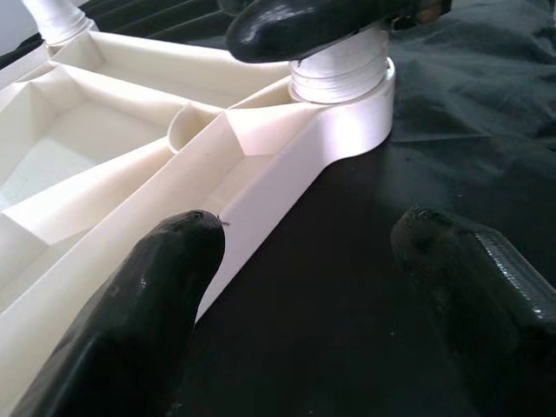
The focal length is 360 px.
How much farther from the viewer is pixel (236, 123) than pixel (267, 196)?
About 1.1 inches
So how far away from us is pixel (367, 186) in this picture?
About 7.5 inches
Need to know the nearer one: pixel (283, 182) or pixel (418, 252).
Pixel (418, 252)
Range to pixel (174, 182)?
About 7.1 inches
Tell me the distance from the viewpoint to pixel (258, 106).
About 8.2 inches
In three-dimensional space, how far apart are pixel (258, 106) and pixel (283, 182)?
About 2.2 inches
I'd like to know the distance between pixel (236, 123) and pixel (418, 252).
About 5.6 inches
